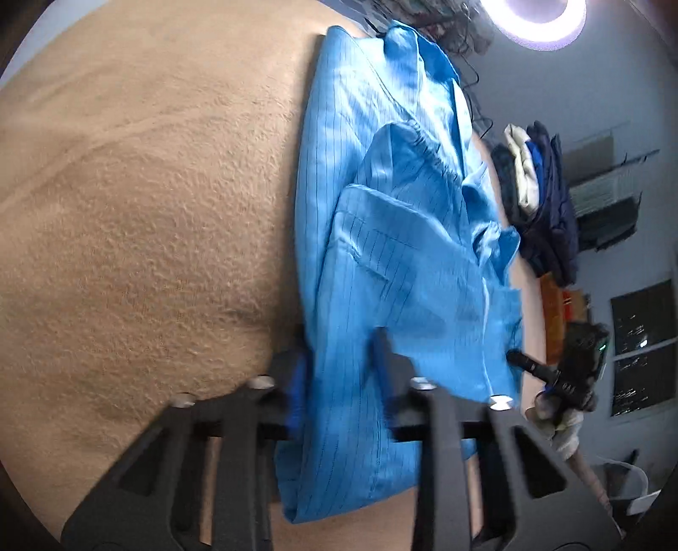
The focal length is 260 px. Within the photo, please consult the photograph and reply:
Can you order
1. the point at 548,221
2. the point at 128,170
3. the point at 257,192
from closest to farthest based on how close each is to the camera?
the point at 128,170
the point at 257,192
the point at 548,221

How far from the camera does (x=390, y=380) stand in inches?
3.18

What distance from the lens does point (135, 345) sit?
0.072 m

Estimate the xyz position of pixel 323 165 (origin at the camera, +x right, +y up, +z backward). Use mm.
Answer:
(-7, 52, -123)

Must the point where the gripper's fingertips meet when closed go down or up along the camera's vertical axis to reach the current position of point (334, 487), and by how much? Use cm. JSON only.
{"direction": "down", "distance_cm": 6.1}

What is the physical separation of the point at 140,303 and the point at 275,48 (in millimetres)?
207

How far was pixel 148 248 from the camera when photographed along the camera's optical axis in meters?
0.083

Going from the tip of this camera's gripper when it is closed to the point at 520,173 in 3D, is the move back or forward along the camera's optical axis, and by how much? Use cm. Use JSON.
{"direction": "forward", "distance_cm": 28.4}

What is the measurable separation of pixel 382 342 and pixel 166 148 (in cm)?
13.1

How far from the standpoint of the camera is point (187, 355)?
85 millimetres

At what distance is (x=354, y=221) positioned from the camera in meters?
0.119

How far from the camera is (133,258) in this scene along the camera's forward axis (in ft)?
0.256

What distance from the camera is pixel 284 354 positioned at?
0.094 m

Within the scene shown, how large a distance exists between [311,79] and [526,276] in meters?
0.530

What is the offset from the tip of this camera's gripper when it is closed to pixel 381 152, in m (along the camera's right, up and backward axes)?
(0.024, 0.100, -0.004)

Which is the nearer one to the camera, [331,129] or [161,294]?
[161,294]

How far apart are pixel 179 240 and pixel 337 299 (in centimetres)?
7.0

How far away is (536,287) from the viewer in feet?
1.711

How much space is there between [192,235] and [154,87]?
3.68 inches

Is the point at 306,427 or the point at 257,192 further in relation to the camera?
the point at 257,192

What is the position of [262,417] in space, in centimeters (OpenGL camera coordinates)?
(-2.2, -4.3, -6.4)

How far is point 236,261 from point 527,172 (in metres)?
0.556

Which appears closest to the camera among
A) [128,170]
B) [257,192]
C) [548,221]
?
[128,170]

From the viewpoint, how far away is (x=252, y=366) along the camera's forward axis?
100 mm

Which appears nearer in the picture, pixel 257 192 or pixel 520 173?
pixel 257 192

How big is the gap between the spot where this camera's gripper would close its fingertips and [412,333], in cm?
4.1

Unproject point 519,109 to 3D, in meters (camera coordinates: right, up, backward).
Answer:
(1.214, 1.067, -1.191)
